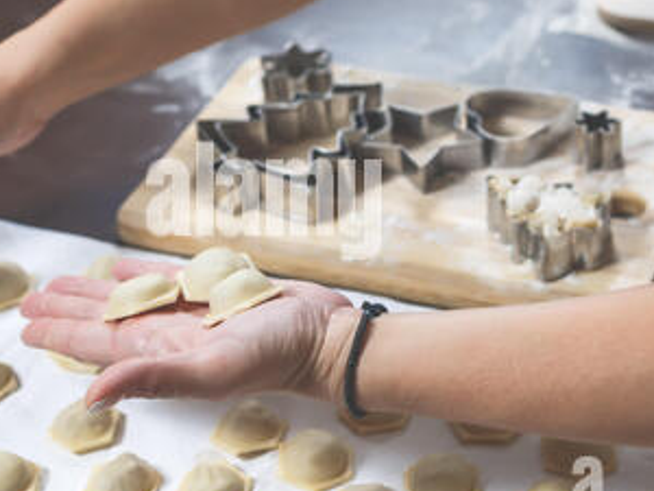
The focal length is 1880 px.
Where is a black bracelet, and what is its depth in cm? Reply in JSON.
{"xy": [356, 358], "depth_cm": 85.0}
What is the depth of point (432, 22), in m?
1.156
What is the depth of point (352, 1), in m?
1.186
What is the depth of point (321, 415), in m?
0.906
